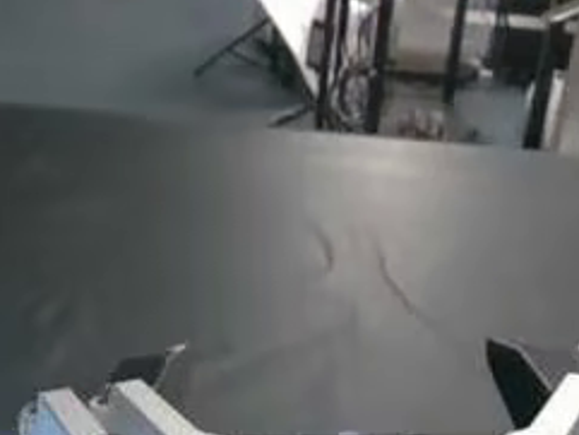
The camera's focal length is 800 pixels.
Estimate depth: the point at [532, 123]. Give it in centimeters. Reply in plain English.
About 224 cm from the camera.
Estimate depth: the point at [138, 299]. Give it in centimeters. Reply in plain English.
About 37 cm from the camera.
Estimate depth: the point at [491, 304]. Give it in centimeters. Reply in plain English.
About 39 cm from the camera.
